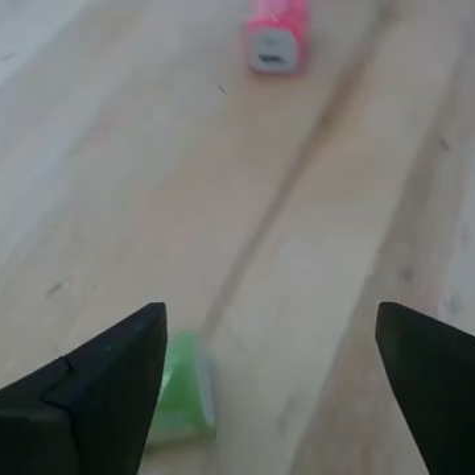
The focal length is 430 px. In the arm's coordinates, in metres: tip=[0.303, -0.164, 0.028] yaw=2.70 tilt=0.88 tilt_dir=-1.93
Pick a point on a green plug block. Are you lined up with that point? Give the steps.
Green plug block: pixel (184, 387)
Spot straight below the gripper: (272, 356)
Offset right in the picture ≈ -0.027 m
Offset up in the picture ≈ -0.011 m
Picture right, in the arm's axes = (cos(yaw), sin(yaw)) = (cos(2.70), sin(2.70)) = (-0.904, 0.427)
Picture up, in the arm's axes = (-sin(yaw), cos(yaw)) = (-0.427, -0.904)
Move = offset right · picture right + offset up · picture up = -0.027 · (-0.904, 0.427) + (-0.011) · (-0.427, -0.904) = (0.029, -0.002) m
Target = tip + move = (0.303, -0.164) + (0.029, -0.002) = (0.332, -0.166) m
Distance to move = √(0.029² + (-0.002)²) = 0.029 m
Lined up (within 0.02 m)? 0.029 ≥ 0.02, so no
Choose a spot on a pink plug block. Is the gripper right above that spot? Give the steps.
Pink plug block: pixel (276, 33)
Spot straight below the gripper: (272, 356)
Offset right in the picture ≈ 0.009 m
Offset up in the picture ≈ 0.149 m
Picture right, in the arm's axes = (cos(yaw), sin(yaw)) = (cos(2.70), sin(2.70)) = (-0.904, 0.427)
Picture up, in the arm's axes = (-sin(yaw), cos(yaw)) = (-0.427, -0.904)
Move = offset right · picture right + offset up · picture up = 0.009 · (-0.904, 0.427) + 0.149 · (-0.427, -0.904) = (-0.072, -0.131) m
Target = tip + move = (0.303, -0.164) + (-0.072, -0.131) = (0.231, -0.295) m
Distance to move = √((-0.072)² + (-0.131)²) = 0.149 m
Lined up (within 0.02 m)? 0.149 ≥ 0.02, so no
